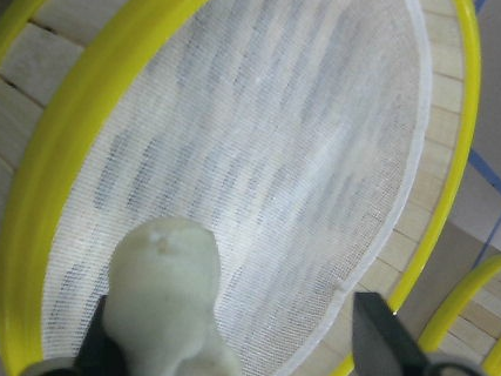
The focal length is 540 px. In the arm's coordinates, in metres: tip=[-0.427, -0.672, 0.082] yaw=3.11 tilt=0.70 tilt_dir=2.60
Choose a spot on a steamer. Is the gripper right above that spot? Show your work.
Steamer: pixel (246, 64)
Going straight down, the gripper lands at: (108, 201)
Offset right in the picture ≈ 0.047 m
Offset up in the picture ≈ 0.056 m
Picture right, in the arm's axes = (cos(yaw), sin(yaw)) = (cos(3.11), sin(3.11)) = (-1.000, 0.032)
Picture up, in the arm's axes = (-sin(yaw), cos(yaw)) = (-0.032, -1.000)
Move = offset right × picture right + offset up × picture up = 0.047 × (-1.000, 0.032) + 0.056 × (-0.032, -1.000) = (-0.049, -0.054) m
Target = tip + move = (-0.427, -0.672) + (-0.049, -0.054) = (-0.476, -0.726) m
Length of the move = √((-0.049)² + (-0.054)²) = 0.073 m
Lined up (within 0.02 m)? 0.073 ≥ 0.02, so no
